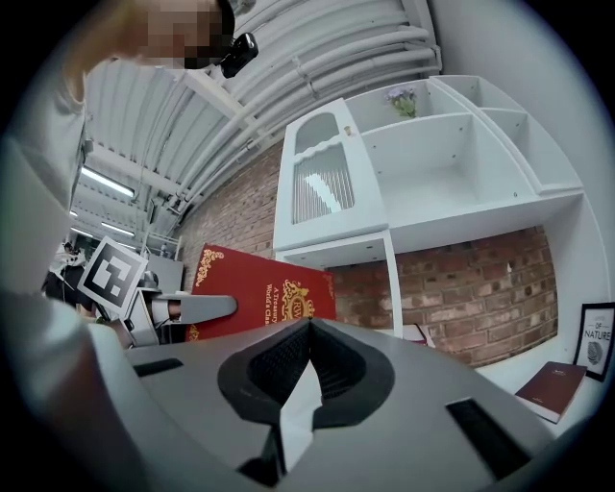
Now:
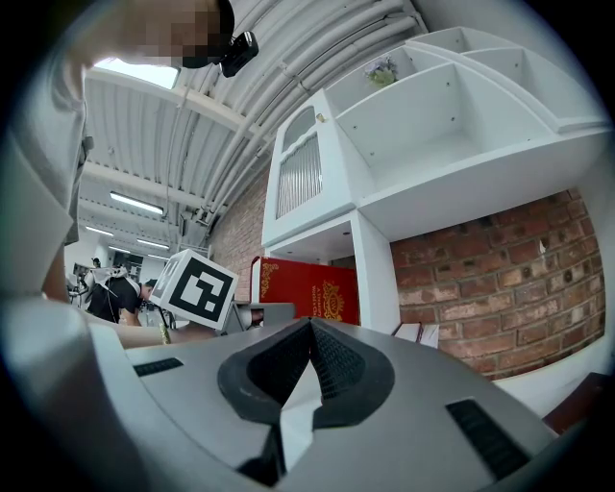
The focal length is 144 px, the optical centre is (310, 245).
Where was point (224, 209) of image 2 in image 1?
[199, 198]
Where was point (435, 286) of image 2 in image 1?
[423, 294]
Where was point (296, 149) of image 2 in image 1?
[315, 154]
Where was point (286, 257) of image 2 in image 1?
[295, 262]
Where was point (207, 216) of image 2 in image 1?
[180, 204]
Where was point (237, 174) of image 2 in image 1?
[222, 164]
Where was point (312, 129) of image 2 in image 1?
[336, 138]
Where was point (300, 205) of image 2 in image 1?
[325, 214]
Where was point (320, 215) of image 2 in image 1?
[353, 229]
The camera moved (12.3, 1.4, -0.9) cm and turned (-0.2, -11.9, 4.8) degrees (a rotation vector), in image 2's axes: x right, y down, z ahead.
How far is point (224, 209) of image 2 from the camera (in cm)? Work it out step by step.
In image 1: (199, 198)
Lens distortion: too large to triangulate
Depth by eye ≈ 248.9 cm
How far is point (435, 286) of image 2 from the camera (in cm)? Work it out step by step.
In image 1: (423, 294)
Lens distortion: too large to triangulate
Depth by eye ≈ 33.2 cm
